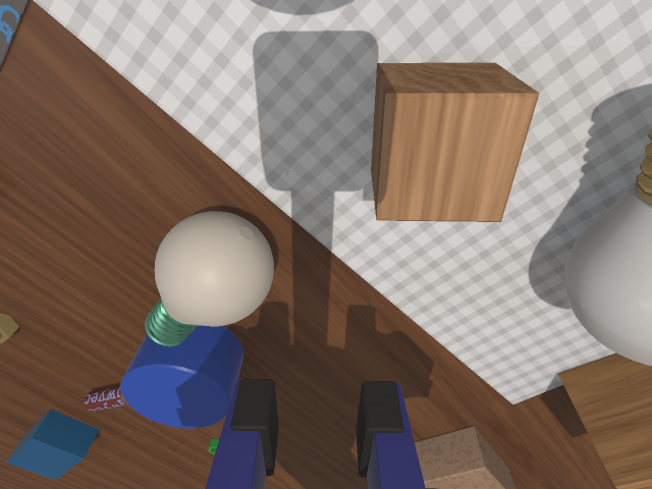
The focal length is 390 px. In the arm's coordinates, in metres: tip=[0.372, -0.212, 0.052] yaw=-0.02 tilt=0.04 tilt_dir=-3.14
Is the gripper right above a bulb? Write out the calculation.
Bulb: at (208, 275)
Where the gripper would land: (325, 290)
Offset right in the image ≈ -0.033 m
Offset up in the image ≈ 0.035 m
Image right, in the arm's axes = (cos(yaw), sin(yaw)) = (cos(-0.02), sin(-0.02)) = (1.000, -0.020)
Image up, in the arm's axes = (-sin(yaw), cos(yaw)) = (0.020, 1.000)
Move = offset right · image right + offset up · image up = -0.033 · (1.000, -0.020) + 0.035 · (0.020, 1.000) = (-0.032, 0.036) m
Goal = tip + move = (0.372, -0.212) + (-0.032, 0.036) = (0.340, -0.176) m
Length of the move = √((-0.032)² + 0.036²) = 0.048 m
Lined up (within 0.02 m)? 0.048 ≥ 0.02, so no
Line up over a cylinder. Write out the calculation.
Cylinder: at (184, 378)
Where the gripper would land: (325, 290)
Offset right in the image ≈ -0.054 m
Offset up in the image ≈ -0.025 m
Image right, in the arm's axes = (cos(yaw), sin(yaw)) = (cos(-0.02), sin(-0.02)) = (1.000, -0.020)
Image up, in the arm's axes = (-sin(yaw), cos(yaw)) = (0.020, 1.000)
Move = offset right · image right + offset up · image up = -0.054 · (1.000, -0.020) + (-0.025) · (0.020, 1.000) = (-0.054, -0.024) m
Goal = tip + move = (0.372, -0.212) + (-0.054, -0.024) = (0.318, -0.236) m
Length of the move = √((-0.054)² + (-0.024)²) = 0.059 m
Lined up before moving (within 0.02 m)? 0.059 ≥ 0.02, so no
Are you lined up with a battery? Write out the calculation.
Battery: at (104, 398)
Where the gripper would land: (325, 290)
Offset right in the image ≈ -0.112 m
Offset up in the image ≈ -0.074 m
Image right, in the arm's axes = (cos(yaw), sin(yaw)) = (cos(-0.02), sin(-0.02)) = (1.000, -0.020)
Image up, in the arm's axes = (-sin(yaw), cos(yaw)) = (0.020, 1.000)
Move = offset right · image right + offset up · image up = -0.112 · (1.000, -0.020) + (-0.074) · (0.020, 1.000) = (-0.113, -0.072) m
Goal = tip + move = (0.372, -0.212) + (-0.113, -0.072) = (0.259, -0.284) m
Length of the move = √((-0.113)² + (-0.072)²) = 0.134 m
Lined up (within 0.02 m)? 0.134 ≥ 0.02, so no
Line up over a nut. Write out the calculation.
Nut: at (213, 445)
Where the gripper would land: (325, 290)
Offset right in the image ≈ -0.064 m
Offset up in the image ≈ -0.125 m
Image right, in the arm's axes = (cos(yaw), sin(yaw)) = (cos(-0.02), sin(-0.02)) = (1.000, -0.020)
Image up, in the arm's axes = (-sin(yaw), cos(yaw)) = (0.020, 1.000)
Move = offset right · image right + offset up · image up = -0.064 · (1.000, -0.020) + (-0.125) · (0.020, 1.000) = (-0.067, -0.124) m
Goal = tip + move = (0.372, -0.212) + (-0.067, -0.124) = (0.305, -0.336) m
Length of the move = √((-0.067)² + (-0.124)²) = 0.141 m
Lined up before moving (within 0.02 m)? 0.141 ≥ 0.02, so no
